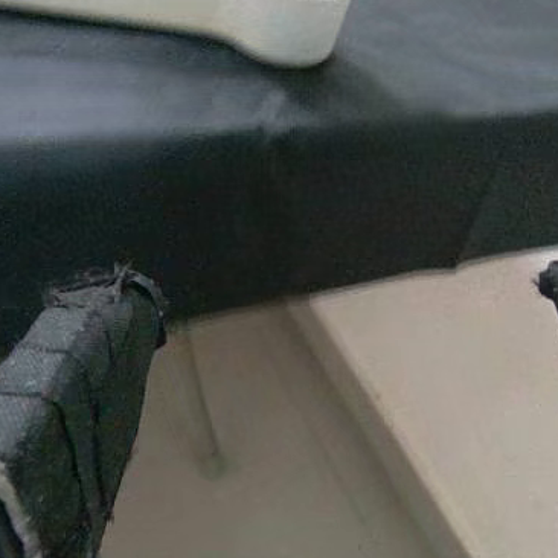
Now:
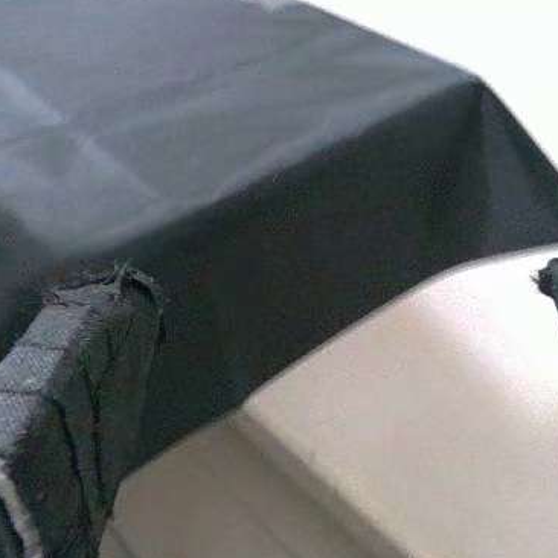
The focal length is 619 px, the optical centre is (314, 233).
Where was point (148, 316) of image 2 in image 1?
on the gripper
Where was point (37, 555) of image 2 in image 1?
on the gripper
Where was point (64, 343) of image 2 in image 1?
on the gripper
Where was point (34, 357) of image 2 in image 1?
on the gripper
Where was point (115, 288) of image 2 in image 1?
on the gripper
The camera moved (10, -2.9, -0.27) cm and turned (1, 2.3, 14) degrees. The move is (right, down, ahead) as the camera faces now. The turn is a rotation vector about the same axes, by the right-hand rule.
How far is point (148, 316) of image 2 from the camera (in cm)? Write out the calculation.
In image 1: it moves with the camera, so can't triangulate
Depth by eye: about 9.6 cm
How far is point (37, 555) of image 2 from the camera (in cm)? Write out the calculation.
In image 1: it moves with the camera, so can't triangulate
Depth by eye: about 6.5 cm
